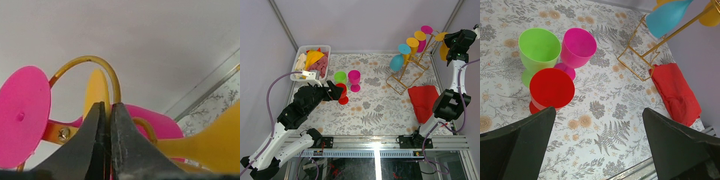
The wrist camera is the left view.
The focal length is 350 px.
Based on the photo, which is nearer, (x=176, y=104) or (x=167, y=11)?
(x=167, y=11)

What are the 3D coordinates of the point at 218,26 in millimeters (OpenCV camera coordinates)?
(146, -94, 508)

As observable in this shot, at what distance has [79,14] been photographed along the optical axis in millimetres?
411

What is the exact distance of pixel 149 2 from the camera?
43.3 cm

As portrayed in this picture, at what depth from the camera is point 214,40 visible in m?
0.53

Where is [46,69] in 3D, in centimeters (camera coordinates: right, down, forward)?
(-9.8, -2.8, 45.4)

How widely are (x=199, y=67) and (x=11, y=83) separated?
364 millimetres

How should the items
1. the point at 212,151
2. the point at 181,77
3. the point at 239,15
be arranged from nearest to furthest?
the point at 212,151 < the point at 239,15 < the point at 181,77

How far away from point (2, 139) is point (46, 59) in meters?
0.21

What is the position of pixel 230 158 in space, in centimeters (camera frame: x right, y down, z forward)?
(5.2, 3.2, 16.4)

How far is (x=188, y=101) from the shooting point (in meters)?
0.58

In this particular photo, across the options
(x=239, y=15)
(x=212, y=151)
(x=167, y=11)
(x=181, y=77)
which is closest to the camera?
(x=212, y=151)

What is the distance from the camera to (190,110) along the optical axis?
570 millimetres

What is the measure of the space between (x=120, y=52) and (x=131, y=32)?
0.04 meters

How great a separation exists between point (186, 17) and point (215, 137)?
33.0 centimetres

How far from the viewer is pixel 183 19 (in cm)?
47.5

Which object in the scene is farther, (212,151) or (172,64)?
(172,64)

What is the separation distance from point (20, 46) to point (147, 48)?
0.18m

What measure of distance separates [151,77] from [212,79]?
0.346 ft

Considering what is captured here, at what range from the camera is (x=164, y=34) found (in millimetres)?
484

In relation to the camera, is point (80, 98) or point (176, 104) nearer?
point (80, 98)

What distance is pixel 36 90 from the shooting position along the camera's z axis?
0.24 metres

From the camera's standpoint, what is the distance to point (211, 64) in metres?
0.56
